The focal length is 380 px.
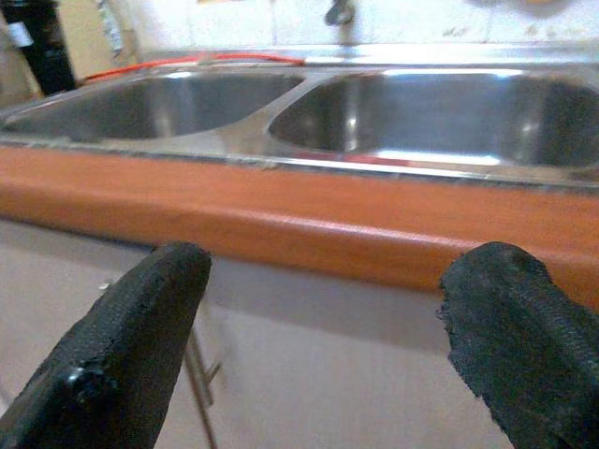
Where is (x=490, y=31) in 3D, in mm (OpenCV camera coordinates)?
(307, -304, 599)

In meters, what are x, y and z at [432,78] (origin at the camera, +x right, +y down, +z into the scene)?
(0.205, -0.220, 0.575)

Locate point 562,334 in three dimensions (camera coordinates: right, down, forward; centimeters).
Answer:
(4.4, 1.9, 6.2)

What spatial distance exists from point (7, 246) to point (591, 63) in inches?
29.89

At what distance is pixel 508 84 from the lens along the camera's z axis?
1.768 ft

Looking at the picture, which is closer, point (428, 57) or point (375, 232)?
point (375, 232)

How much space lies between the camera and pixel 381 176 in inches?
9.72

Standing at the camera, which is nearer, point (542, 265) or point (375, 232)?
point (542, 265)

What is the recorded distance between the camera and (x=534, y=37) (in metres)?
0.58

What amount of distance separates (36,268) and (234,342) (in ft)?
0.68

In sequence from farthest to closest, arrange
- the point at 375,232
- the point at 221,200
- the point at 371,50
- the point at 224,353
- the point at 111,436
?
the point at 371,50 → the point at 224,353 → the point at 221,200 → the point at 375,232 → the point at 111,436

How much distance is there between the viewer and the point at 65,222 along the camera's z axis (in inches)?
10.80

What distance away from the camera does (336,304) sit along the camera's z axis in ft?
0.83

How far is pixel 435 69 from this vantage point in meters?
0.58

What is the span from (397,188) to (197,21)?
0.71 m

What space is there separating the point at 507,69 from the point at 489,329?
585 millimetres

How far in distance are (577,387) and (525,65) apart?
636mm

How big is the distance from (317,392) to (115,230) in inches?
8.06

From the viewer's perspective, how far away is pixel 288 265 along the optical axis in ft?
0.72

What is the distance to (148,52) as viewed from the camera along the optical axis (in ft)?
2.69

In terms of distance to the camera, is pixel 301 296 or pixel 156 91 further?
pixel 156 91

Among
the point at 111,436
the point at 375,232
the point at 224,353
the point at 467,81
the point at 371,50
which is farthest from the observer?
the point at 371,50

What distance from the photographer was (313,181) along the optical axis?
0.800 feet
